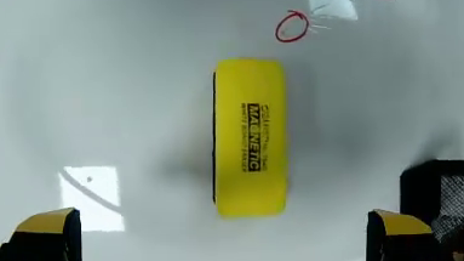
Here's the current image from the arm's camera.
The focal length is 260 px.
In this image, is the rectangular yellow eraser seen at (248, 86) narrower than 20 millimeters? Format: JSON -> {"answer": false}
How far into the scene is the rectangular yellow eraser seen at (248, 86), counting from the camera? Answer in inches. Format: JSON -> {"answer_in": 6.8}
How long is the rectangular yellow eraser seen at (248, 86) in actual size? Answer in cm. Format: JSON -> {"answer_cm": 10.8}
